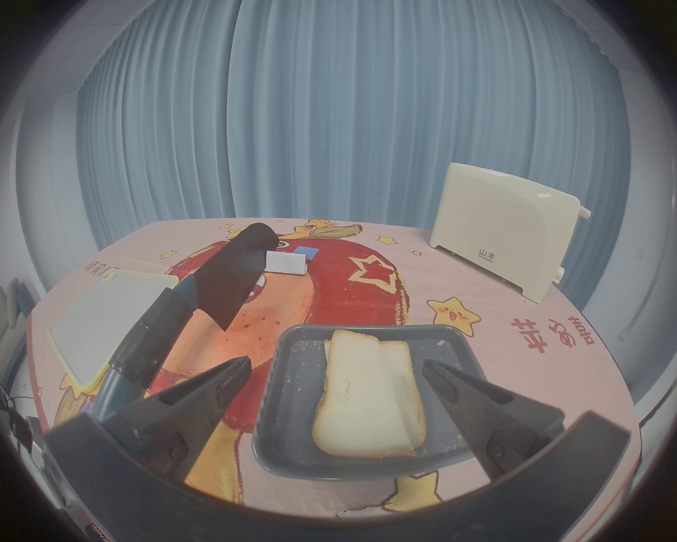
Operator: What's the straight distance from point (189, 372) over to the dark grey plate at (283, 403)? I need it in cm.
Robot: 8.6cm
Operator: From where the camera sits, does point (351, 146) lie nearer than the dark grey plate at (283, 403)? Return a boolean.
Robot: False
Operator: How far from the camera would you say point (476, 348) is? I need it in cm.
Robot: 13.9cm
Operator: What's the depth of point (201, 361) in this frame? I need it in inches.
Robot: 4.8in
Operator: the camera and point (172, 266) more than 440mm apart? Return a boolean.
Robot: False
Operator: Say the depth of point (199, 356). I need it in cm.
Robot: 12.5cm
